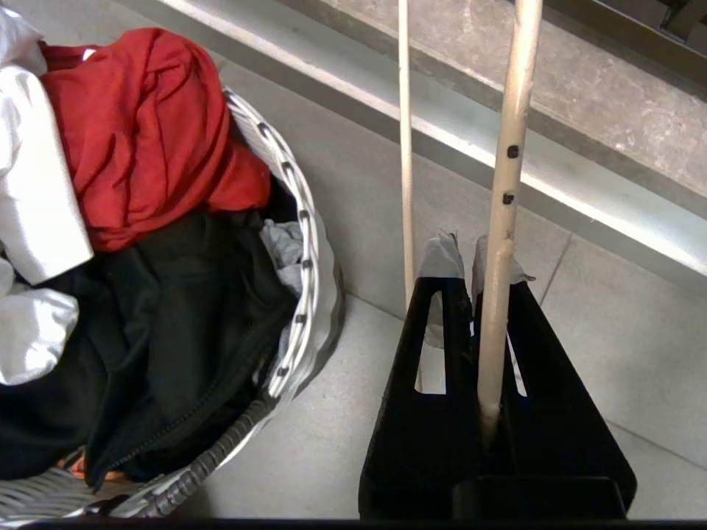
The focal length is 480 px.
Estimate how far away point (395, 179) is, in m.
0.737
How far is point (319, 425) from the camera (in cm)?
66.9
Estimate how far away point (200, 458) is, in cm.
31.7
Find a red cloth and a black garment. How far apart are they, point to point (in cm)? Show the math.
Red cloth: at (157, 163), depth ≈ 33.8 cm
Black garment: at (186, 302), depth ≈ 35.0 cm
Difference in the image plane ≈ 10.2 cm
Depth difference = 35.0 - 33.8 = 1.2 cm
Total distance = sqrt(difference in the image plane^2 + depth difference^2) = sqrt(10.2^2 + 1.2^2) = 10.3 cm
